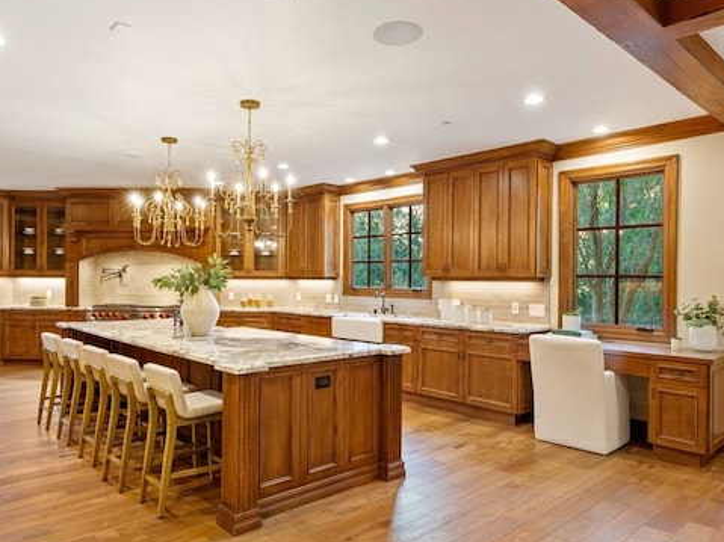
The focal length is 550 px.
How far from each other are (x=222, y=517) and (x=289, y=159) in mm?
4058

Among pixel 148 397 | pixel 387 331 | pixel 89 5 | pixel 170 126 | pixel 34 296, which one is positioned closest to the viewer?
pixel 89 5

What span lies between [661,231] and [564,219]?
851 mm

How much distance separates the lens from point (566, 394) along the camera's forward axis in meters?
4.51

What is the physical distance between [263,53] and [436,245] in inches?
135

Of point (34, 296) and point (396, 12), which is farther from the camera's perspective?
point (34, 296)

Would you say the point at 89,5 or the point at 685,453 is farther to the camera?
the point at 685,453

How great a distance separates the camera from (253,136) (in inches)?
202

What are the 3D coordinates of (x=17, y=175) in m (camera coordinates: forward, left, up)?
(7.07, 4.51, 1.24)

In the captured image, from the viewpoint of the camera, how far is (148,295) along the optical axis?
8624 millimetres

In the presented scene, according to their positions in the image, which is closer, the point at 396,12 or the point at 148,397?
the point at 396,12

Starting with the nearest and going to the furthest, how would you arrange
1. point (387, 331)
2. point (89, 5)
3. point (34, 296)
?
point (89, 5)
point (387, 331)
point (34, 296)

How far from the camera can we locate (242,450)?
2992 mm

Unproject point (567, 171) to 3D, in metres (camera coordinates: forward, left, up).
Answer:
(5.51, -1.99, 0.97)

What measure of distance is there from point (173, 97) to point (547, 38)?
101 inches

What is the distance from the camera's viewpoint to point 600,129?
4.95 metres

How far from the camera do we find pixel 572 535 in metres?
2.98

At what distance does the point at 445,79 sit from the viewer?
12.1ft

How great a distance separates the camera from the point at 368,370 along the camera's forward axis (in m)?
3.69

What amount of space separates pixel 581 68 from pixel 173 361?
150 inches

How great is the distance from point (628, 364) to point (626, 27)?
274cm

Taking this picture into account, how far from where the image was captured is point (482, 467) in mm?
4028

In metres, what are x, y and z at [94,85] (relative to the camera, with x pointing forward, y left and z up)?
(3.74, 1.84, 1.28)
